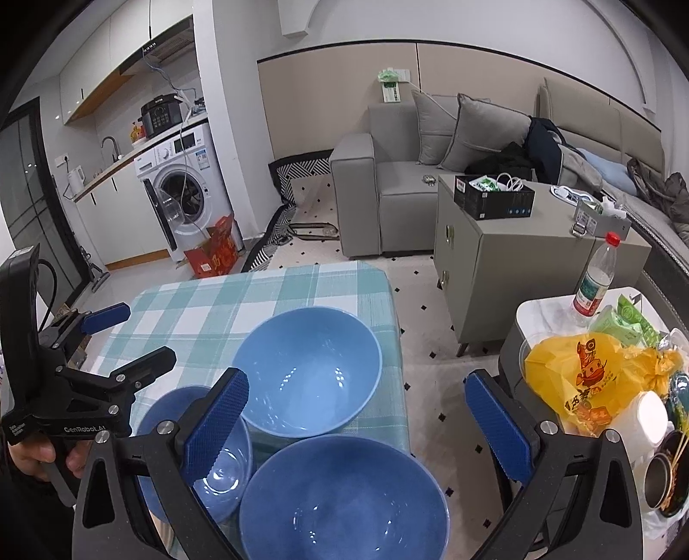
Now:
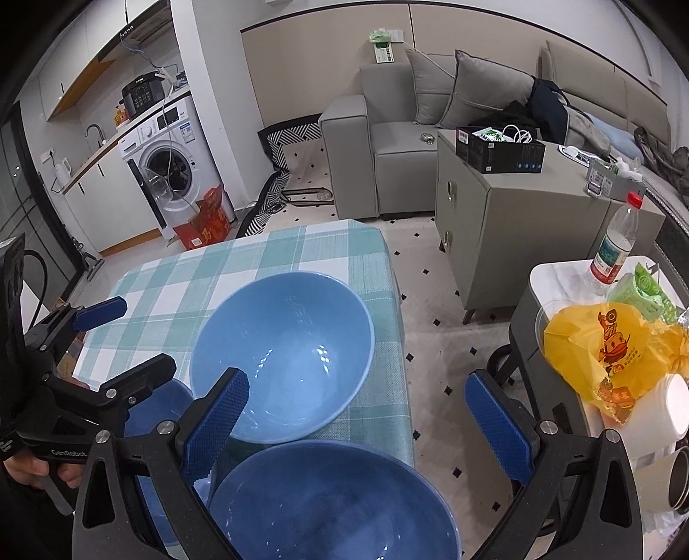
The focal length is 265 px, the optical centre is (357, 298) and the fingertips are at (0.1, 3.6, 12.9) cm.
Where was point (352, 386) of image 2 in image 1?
[362, 398]
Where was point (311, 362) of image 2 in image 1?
[327, 380]
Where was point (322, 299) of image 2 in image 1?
[339, 329]
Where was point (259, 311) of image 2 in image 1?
[285, 337]
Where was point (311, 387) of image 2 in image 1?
[326, 400]
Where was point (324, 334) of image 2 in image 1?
[338, 358]
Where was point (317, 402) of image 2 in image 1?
[331, 412]
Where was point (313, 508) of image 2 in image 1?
[325, 497]
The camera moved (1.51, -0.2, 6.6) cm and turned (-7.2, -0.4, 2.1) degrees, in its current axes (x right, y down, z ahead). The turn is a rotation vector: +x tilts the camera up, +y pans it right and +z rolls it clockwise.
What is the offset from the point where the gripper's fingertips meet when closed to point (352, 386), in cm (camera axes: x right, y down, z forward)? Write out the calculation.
Match in image 1: (362, 398)
Lens distortion: too large to triangulate
Depth by eye ≈ 20.0 cm
Right of the camera ≈ -0.4 cm
Down from the camera ≈ 6.9 cm
Offset = (right, down, depth) − fingertips = (-0.4, 6.9, 20.0) − (0.1, 3.6, 12.9) = (-0.5, 3.3, 7.1) cm
If I closed now, would that point be between the fingertips? no
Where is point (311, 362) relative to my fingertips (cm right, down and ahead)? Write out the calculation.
Match in image 1: (327, 380)
Lens distortion: small
Corrected for the turn = (327, 380) rotated by (7.2, 0.4, -2.1) degrees = (332, 346)
Disparity in x = 332 − 311 = 21 px
Pixels from centre = 332 − 357 = -25 px
Depth = (focal length × move right − pixels from centre × move ahead) / disparity = (265 × 1.51 − (-25) × 6.6) / 21 = (400.15 − (-165)) / 21 = 565.15 / 21 = 26.9 cm
Right of the camera ≈ -4.8 cm
Down from the camera ≈ 6.7 cm
Offset = (right, down, depth) − fingertips = (-4.8, 6.7, 26.9) − (0.1, 3.6, 12.9) = (-4.9, 3.1, 14.0) cm
If I closed now, would that point be between the fingertips? no
